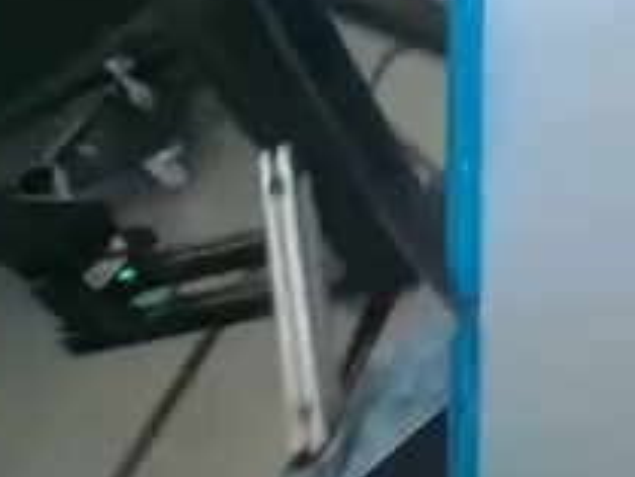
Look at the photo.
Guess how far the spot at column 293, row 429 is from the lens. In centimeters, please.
roughly 49.8cm

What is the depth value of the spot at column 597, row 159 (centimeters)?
roughly 6.1cm

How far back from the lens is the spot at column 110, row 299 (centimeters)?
roughly 69.5cm

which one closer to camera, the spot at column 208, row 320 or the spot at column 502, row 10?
the spot at column 502, row 10

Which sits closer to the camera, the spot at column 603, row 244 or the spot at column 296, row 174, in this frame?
the spot at column 603, row 244

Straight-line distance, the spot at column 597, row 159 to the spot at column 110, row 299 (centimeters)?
roughly 65.3cm

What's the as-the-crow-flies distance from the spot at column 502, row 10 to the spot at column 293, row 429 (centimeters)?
roughly 44.8cm

